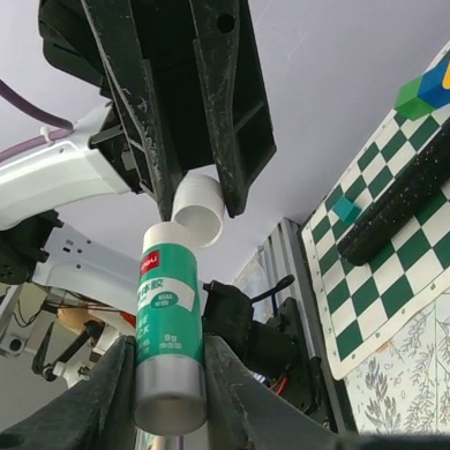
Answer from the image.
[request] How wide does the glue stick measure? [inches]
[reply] about 0.7 inches
